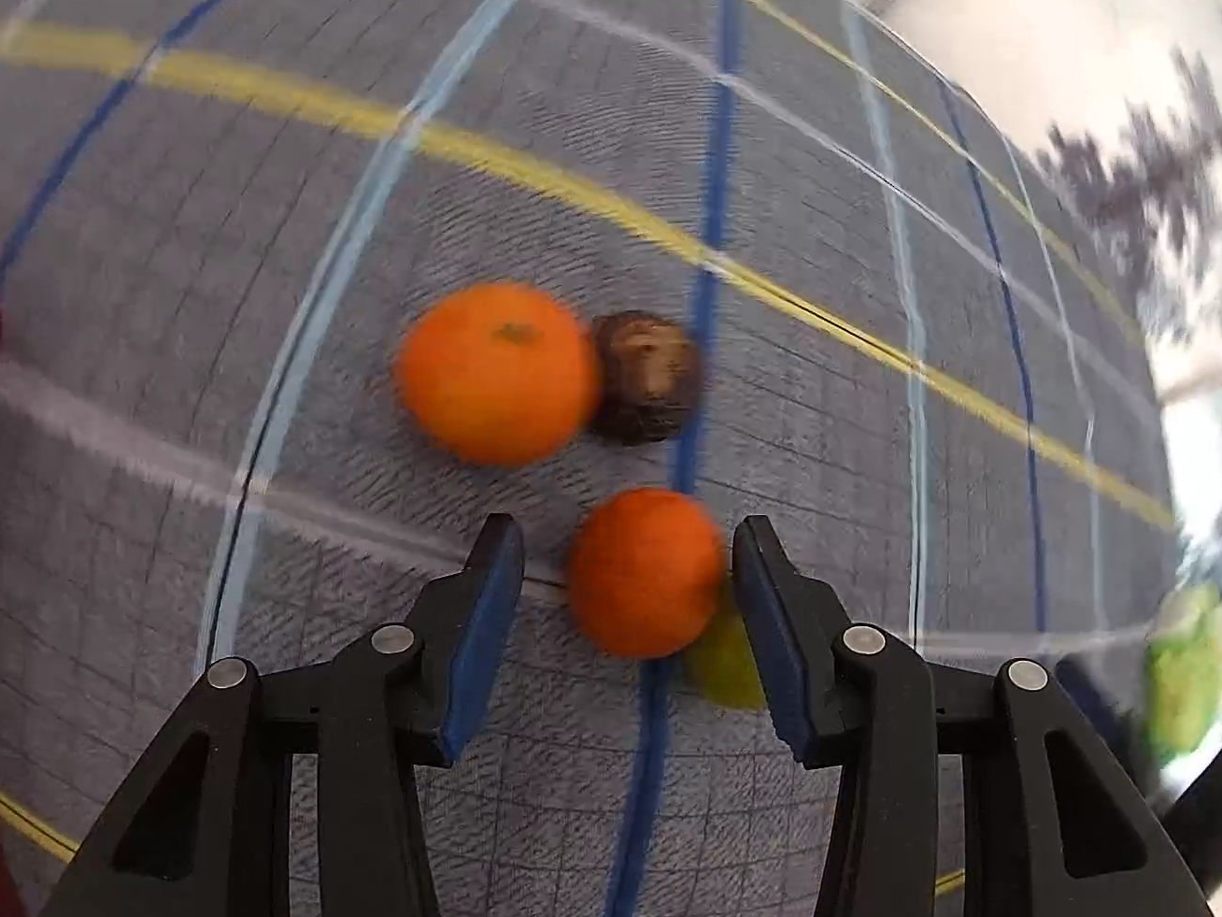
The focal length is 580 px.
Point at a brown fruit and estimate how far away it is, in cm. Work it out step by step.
Location: (648, 376)
Endpoints: (645, 443), (646, 312)
Span in pixels = sqrt((646 - 645)**2 + (443 - 312)**2) = 131 px
Actual span ~ 3.3 cm
Depth = focal length * actual span / span in pixels = 580 * 3.3 / 131 = 14.6 cm
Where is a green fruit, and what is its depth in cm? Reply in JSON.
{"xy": [721, 659], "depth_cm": 11.6}
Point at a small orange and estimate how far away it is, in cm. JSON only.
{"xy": [646, 572], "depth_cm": 10.5}
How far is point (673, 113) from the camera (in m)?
0.208
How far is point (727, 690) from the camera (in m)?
0.118
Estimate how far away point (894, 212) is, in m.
0.257
